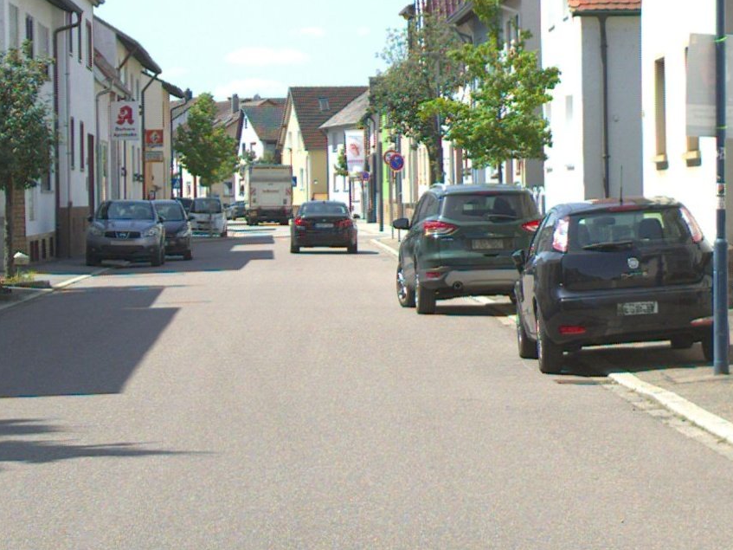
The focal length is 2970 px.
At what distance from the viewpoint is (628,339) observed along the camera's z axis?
85.7 ft

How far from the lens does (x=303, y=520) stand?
45.1ft

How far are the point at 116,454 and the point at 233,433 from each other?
4.78 ft

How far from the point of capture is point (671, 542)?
13081 mm

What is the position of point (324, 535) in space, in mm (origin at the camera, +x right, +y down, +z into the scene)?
(-183, 1145, 13127)

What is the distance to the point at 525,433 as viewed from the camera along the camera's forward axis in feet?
62.8

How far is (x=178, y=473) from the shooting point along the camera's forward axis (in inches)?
636

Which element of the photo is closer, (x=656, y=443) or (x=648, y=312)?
(x=656, y=443)

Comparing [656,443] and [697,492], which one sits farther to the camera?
[656,443]

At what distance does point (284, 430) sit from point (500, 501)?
4.73 meters

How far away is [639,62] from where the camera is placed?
53485 mm

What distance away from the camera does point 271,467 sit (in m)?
16.7

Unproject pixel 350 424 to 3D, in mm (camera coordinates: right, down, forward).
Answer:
(-110, 989, 19694)

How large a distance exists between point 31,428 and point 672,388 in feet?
19.3

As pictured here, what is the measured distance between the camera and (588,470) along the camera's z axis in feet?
54.3

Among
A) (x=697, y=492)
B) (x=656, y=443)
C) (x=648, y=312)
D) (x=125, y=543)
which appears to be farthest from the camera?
(x=648, y=312)

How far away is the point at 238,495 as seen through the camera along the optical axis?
14.9 metres

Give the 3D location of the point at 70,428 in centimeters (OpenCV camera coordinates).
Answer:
(-196, 101, 1963)

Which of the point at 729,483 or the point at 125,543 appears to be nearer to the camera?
the point at 125,543

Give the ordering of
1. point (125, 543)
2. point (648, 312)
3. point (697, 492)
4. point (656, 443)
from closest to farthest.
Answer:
point (125, 543)
point (697, 492)
point (656, 443)
point (648, 312)

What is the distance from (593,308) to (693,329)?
893 mm

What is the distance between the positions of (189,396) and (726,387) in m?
4.16

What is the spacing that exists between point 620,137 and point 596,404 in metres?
32.0
